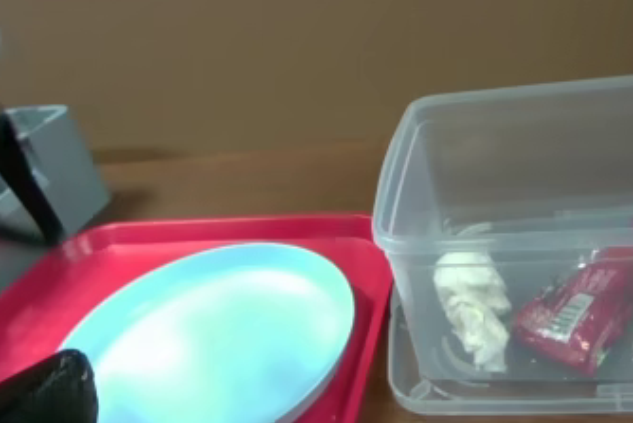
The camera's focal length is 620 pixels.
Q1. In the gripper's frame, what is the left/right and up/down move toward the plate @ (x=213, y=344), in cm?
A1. It's 11.2 centimetres left and 19.6 centimetres down in the gripper's frame.

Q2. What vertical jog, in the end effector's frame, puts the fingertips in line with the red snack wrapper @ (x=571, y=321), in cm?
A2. It's 11.9 centimetres down.

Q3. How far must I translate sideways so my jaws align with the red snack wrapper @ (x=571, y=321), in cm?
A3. Approximately 8.4 centimetres right.

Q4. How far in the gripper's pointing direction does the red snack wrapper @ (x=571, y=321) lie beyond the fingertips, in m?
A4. Looks like 0.158 metres.

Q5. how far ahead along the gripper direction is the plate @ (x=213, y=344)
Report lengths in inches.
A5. Something like 9.0 inches.

